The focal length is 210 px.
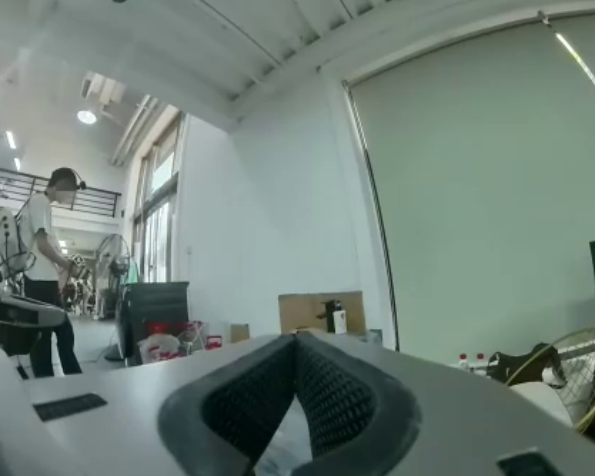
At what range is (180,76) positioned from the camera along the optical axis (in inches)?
56.86

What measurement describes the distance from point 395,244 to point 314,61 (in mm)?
1520

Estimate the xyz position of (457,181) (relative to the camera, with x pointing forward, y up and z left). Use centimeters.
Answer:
(102.9, 30.5, -90.2)

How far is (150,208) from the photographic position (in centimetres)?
412.8

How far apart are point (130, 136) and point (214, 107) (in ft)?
14.193

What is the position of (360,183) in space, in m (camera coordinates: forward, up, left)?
(1.194, 0.316, -0.364)

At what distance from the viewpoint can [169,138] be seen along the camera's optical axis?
160.86 inches

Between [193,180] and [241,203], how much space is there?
106.7 centimetres

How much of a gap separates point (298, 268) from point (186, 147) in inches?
98.98

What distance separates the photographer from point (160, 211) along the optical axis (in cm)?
373.6

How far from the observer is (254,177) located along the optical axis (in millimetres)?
1755

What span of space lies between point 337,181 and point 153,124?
4.859 meters

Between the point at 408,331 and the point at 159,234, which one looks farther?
the point at 159,234

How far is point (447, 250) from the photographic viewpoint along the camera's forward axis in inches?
41.34

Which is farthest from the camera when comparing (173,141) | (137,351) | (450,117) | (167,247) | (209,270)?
(173,141)

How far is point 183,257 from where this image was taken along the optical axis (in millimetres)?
2402

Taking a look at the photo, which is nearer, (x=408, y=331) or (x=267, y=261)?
(x=408, y=331)

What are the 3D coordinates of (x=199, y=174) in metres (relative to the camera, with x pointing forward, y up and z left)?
(2.349, 0.739, 1.164)

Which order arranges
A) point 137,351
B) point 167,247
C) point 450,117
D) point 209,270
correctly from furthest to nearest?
1. point 167,247
2. point 209,270
3. point 137,351
4. point 450,117

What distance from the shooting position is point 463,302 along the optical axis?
3.198 feet

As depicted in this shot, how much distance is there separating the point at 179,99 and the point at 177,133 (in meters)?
2.614

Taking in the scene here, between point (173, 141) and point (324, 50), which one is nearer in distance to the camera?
point (324, 50)

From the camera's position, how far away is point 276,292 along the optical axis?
152.3cm
